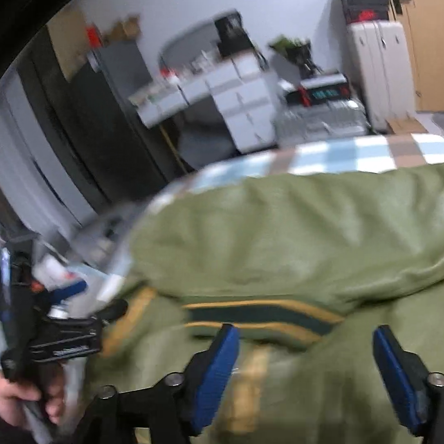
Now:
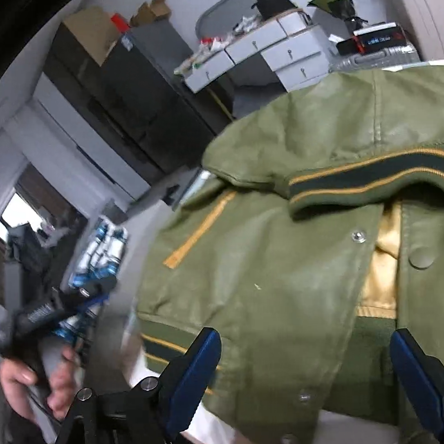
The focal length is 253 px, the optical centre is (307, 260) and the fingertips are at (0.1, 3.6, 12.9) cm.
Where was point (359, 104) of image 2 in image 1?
[253, 229]
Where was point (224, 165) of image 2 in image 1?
[145, 263]
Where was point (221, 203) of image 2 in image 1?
[143, 300]
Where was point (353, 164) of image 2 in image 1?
[232, 303]
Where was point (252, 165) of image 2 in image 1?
[164, 273]
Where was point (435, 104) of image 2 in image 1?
[323, 233]
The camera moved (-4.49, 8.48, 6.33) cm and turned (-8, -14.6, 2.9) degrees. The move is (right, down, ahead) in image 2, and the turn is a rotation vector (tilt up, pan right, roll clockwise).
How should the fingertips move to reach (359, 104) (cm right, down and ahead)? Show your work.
In image 1: (253, 229)
Lens distortion: too large to triangulate
Depth by eye ≈ 21.9 cm
Right of the camera ≈ 5.3 cm
Down from the camera ≈ -16.0 cm
From the fingertips = (right, down, depth) - fingertips = (5.3, -16.0, 21.9) - (0.1, 3.6, 12.9) = (5.2, -19.6, 9.0) cm
Between the fingers? no
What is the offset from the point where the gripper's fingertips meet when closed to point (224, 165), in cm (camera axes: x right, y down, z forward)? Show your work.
In image 1: (145, 263)
Lens distortion: too large to triangulate
Depth by eye ≈ 26.6 cm
Right of the camera ≈ -9.6 cm
Down from the camera ≈ -10.9 cm
From the fingertips = (right, down, depth) - fingertips = (-9.6, -10.9, 26.6) - (0.1, 3.6, 12.9) = (-9.7, -14.5, 13.7) cm
Between the fingers? no
